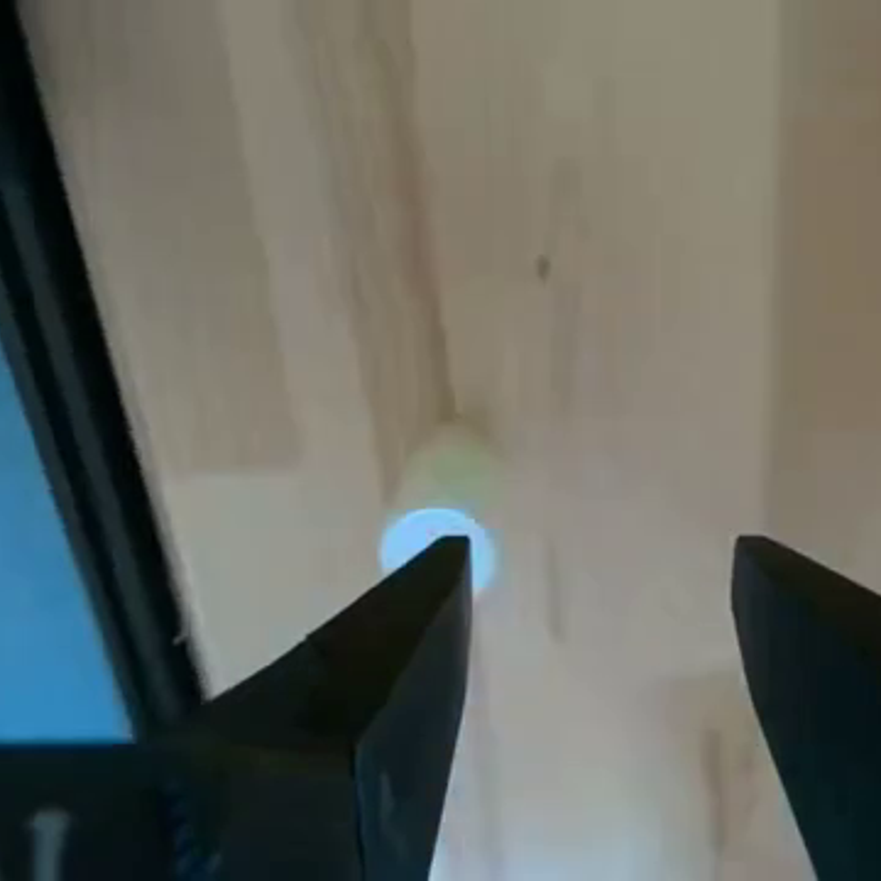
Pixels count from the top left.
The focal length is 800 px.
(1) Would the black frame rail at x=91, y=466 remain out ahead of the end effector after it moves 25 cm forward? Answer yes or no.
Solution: no
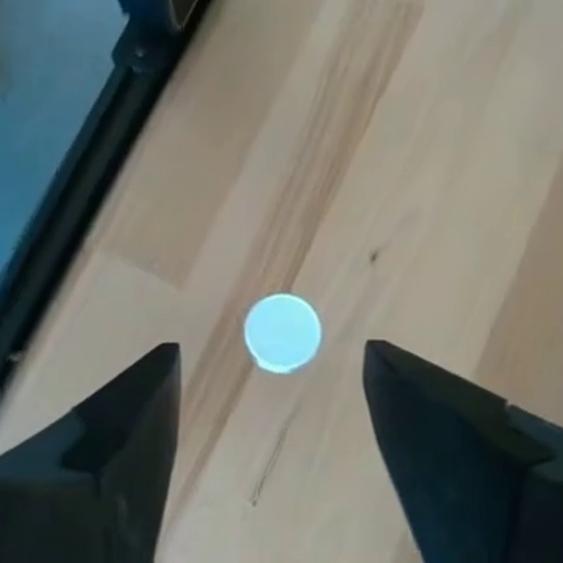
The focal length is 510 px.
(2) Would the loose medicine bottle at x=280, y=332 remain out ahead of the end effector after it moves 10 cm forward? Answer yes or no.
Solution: no
